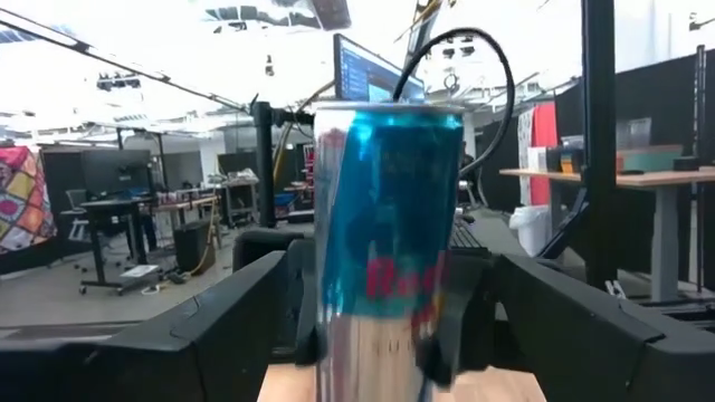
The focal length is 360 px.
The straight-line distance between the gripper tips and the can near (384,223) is 1.3 cm.
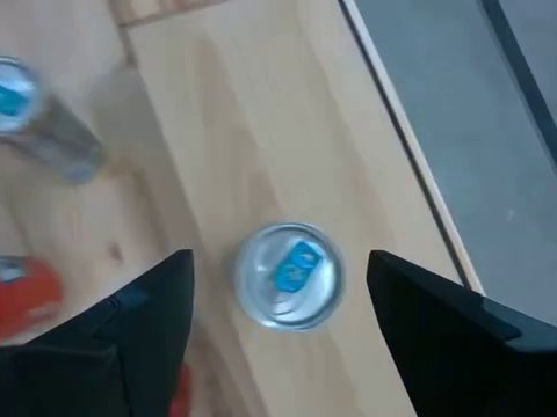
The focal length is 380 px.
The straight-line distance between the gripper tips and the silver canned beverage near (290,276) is 6.9 cm.
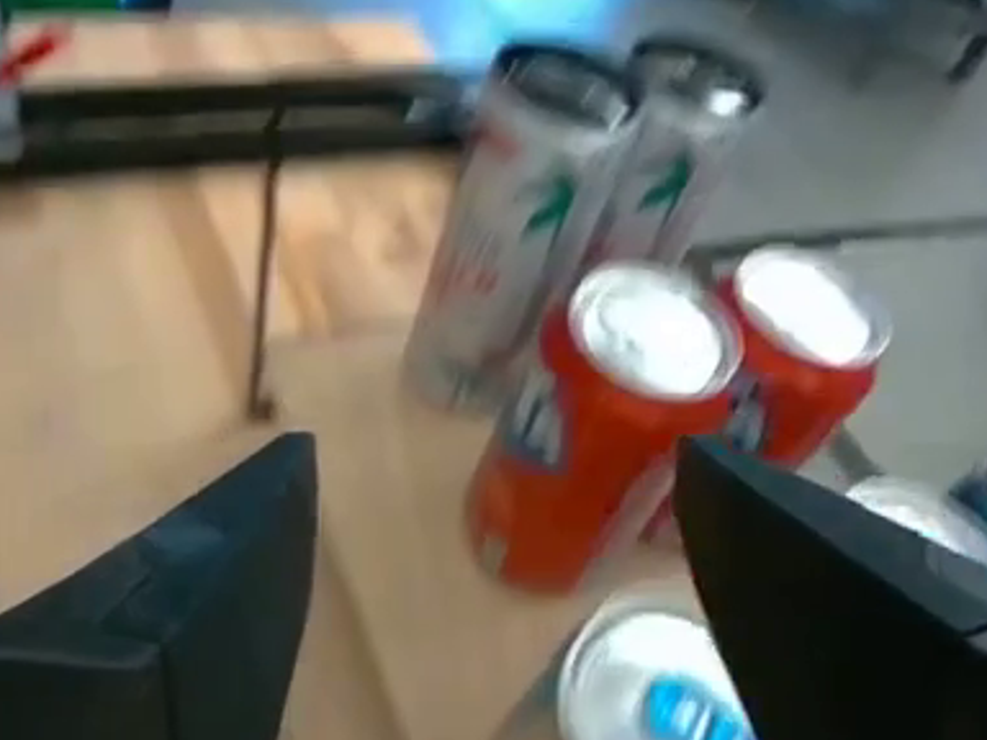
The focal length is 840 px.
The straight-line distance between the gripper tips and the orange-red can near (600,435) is 14.7 cm.
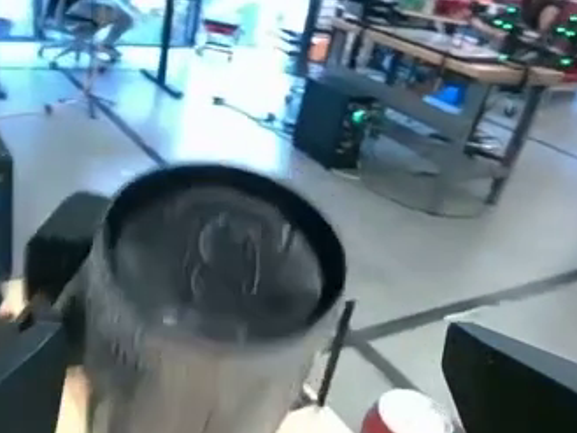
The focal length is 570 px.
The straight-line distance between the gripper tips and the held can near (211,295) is 2.3 cm.
